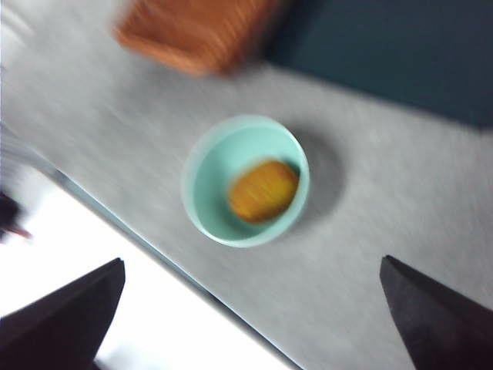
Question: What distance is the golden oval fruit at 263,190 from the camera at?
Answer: Estimated at 31.1 cm.

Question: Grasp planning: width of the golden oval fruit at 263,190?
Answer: I'd put it at 6.7 cm.

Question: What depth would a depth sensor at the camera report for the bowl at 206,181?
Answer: About 34.6 cm.

